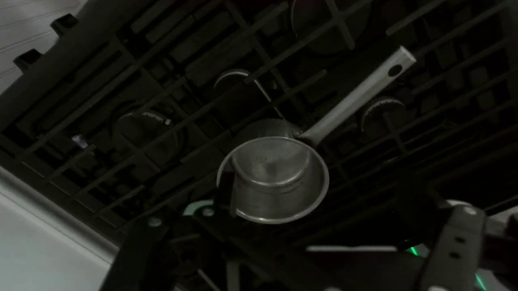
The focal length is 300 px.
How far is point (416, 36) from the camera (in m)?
0.39
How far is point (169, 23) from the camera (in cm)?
38.0
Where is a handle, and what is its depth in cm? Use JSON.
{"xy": [360, 94], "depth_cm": 31.7}
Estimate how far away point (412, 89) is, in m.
0.44
